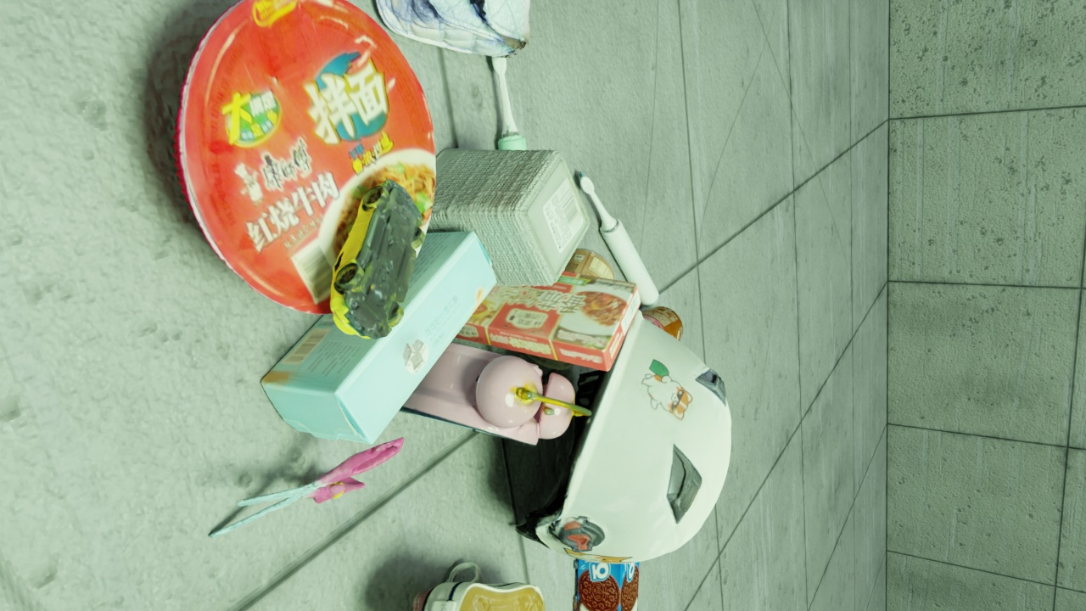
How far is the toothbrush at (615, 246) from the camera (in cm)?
88.9
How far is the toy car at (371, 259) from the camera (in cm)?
47.7
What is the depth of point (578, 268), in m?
0.744
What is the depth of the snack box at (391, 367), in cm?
55.1
